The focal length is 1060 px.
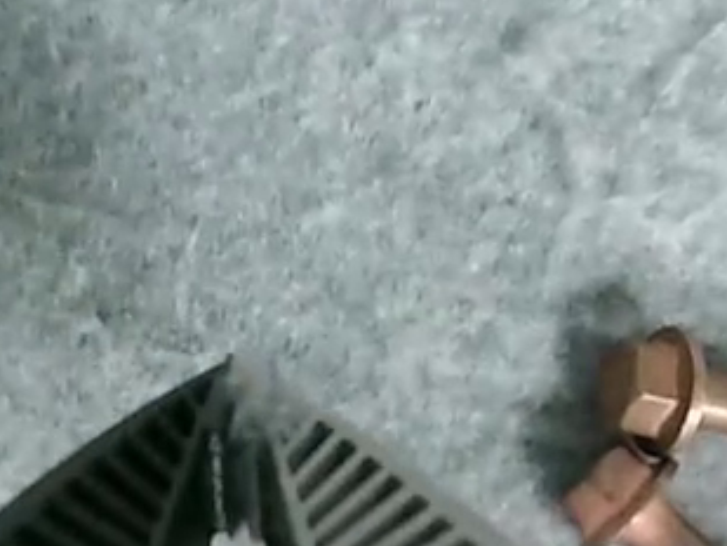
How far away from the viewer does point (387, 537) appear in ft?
0.335

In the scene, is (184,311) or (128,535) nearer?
(128,535)

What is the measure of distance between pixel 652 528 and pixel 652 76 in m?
0.074

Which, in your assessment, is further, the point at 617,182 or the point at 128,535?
the point at 617,182

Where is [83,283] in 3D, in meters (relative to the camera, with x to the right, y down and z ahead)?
(-0.045, 0.002, 0.167)

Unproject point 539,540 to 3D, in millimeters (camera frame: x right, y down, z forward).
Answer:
(28, 43, 175)

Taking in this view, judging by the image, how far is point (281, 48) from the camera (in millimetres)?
174

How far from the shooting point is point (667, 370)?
6.60 inches

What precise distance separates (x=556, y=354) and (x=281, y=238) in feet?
0.161

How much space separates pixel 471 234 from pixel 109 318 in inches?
2.39

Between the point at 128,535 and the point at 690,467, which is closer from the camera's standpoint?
the point at 128,535

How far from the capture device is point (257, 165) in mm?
172

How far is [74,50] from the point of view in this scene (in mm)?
169

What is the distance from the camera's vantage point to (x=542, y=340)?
0.582 feet

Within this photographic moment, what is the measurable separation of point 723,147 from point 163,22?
9.6cm

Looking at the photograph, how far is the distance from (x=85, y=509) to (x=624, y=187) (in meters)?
0.110

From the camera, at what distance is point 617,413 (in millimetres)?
170

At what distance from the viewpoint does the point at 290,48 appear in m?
0.174

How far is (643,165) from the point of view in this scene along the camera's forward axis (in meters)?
0.182

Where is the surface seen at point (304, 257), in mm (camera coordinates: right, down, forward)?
(-10, -2, 172)
